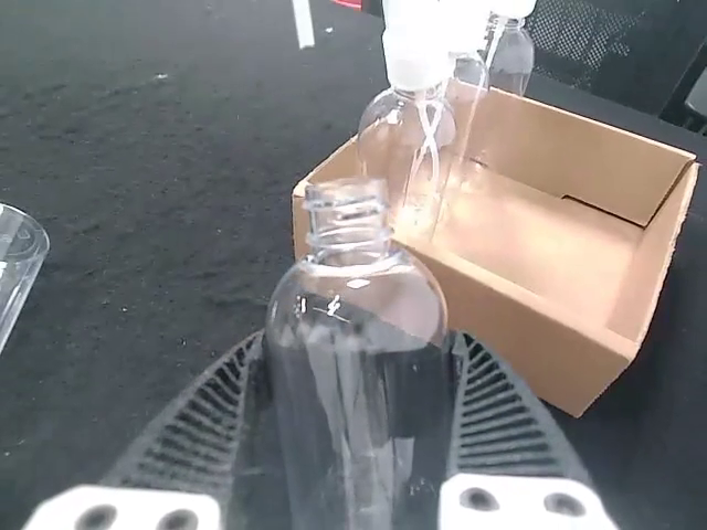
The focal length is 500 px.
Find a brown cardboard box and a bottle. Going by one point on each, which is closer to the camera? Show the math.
Brown cardboard box: pixel (548, 256), depth ≈ 26.6 cm
Bottle: pixel (357, 353), depth ≈ 10.4 cm
Depths: 10.4 < 26.6
Closer to the camera: bottle
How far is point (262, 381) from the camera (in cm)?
11.7
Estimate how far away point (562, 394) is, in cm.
20.9
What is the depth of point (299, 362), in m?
0.11
